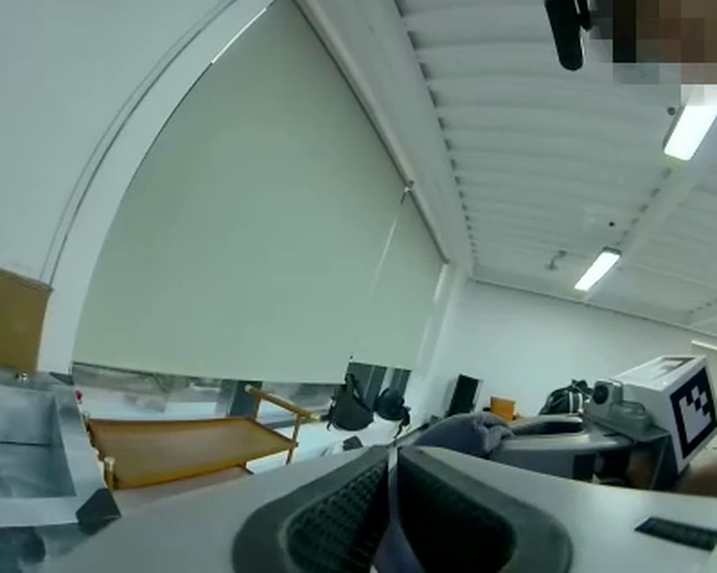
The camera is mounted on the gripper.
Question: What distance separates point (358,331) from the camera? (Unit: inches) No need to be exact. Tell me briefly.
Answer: The depth of point (358,331) is 84in.

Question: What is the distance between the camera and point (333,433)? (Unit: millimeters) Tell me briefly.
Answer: The camera sees point (333,433) at a depth of 1989mm.

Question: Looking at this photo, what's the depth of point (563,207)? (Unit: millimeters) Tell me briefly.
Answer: Point (563,207) sits 2383mm from the camera.

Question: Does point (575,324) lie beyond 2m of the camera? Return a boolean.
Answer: true

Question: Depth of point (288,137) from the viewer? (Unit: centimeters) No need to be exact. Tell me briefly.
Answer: Point (288,137) lies at roughly 134cm from the camera.

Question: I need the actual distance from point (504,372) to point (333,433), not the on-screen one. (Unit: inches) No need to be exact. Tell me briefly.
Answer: Point (504,372) and point (333,433) sit about 114in from each other.

